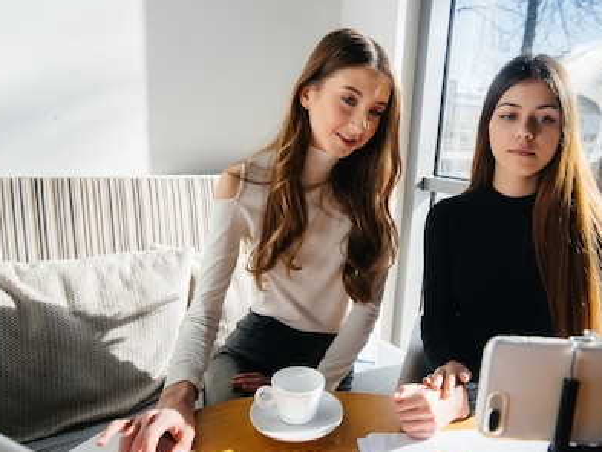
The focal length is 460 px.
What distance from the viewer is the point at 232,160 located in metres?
1.88

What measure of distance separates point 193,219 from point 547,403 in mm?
1368

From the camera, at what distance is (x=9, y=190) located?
52.8 inches

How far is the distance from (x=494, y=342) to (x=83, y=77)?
1502 mm

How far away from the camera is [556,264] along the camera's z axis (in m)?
1.02

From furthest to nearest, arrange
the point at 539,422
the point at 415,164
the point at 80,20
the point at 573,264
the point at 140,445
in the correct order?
the point at 415,164 → the point at 80,20 → the point at 573,264 → the point at 140,445 → the point at 539,422

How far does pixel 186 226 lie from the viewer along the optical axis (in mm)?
1601

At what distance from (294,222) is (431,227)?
0.38m

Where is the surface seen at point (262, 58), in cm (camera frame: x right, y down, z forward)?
(-14, -66, 188)

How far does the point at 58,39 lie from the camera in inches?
57.5

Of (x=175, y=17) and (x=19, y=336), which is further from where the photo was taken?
(x=175, y=17)

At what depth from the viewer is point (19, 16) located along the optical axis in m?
1.39

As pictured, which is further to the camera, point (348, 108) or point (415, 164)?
point (415, 164)

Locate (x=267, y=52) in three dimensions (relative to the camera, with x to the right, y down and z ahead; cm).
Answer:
(-12, -69, 189)

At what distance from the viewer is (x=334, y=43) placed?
3.56 feet

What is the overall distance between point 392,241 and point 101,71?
1055 millimetres

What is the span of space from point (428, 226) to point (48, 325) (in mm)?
964

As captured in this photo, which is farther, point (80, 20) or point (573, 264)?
point (80, 20)

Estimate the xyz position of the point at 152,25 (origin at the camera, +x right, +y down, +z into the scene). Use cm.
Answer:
(-48, -66, 161)

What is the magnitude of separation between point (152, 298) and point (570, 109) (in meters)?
1.16

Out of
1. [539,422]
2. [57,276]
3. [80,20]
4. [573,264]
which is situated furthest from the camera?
[80,20]

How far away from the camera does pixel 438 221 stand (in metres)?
1.22

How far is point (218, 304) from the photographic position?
1.11m
